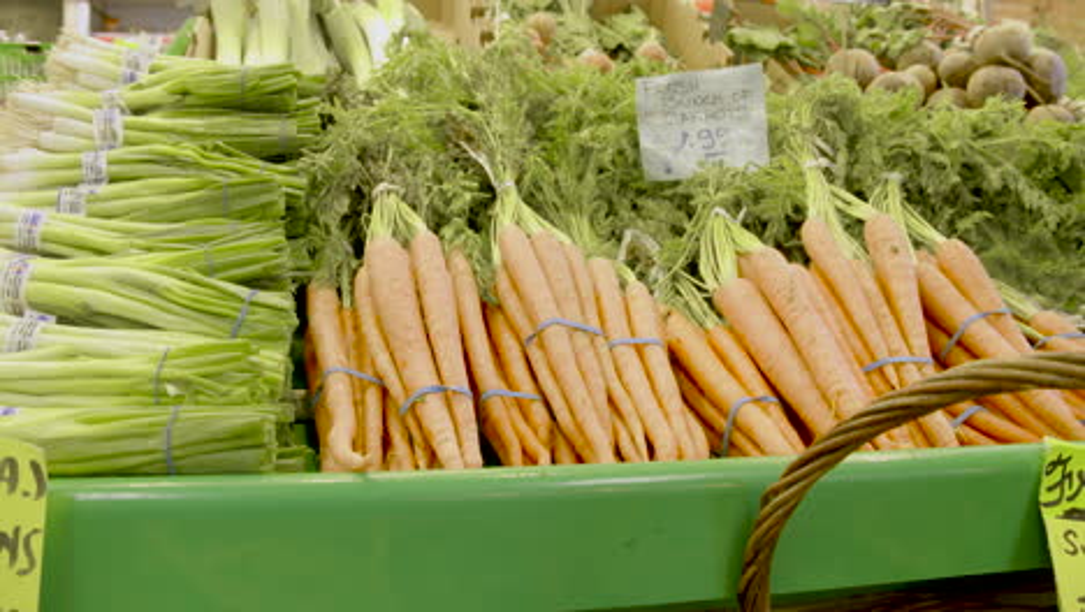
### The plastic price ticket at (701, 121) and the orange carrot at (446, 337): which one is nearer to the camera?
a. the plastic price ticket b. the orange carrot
b.

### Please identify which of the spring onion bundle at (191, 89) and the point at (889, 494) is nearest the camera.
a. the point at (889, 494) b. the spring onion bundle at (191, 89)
a.

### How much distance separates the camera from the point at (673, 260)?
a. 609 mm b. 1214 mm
b.

